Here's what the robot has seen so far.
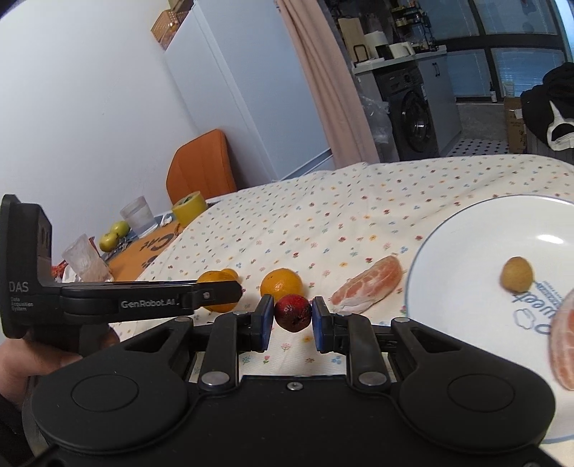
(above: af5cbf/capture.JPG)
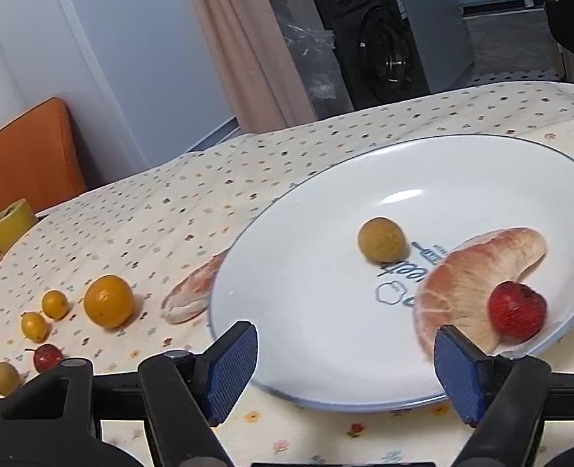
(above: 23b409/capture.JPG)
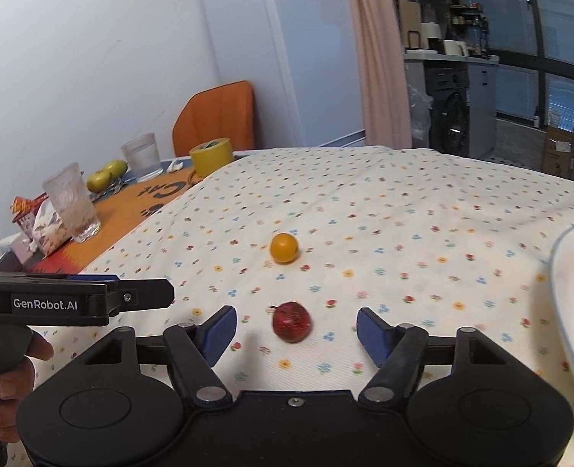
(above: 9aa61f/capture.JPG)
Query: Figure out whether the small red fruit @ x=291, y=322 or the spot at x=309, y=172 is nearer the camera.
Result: the small red fruit @ x=291, y=322
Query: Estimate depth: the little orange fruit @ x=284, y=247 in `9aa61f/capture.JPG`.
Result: ~24.0 cm
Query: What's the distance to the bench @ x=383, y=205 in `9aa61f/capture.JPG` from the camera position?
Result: ~29.6 cm
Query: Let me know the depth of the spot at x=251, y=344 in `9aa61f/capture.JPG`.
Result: ~18.2 cm
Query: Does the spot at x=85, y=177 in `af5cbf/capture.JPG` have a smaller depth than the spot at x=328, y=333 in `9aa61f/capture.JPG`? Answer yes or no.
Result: no
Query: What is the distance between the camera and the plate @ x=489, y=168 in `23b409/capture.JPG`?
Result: ~26.7 cm
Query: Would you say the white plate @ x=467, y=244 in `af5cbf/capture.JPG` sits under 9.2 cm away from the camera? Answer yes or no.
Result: no
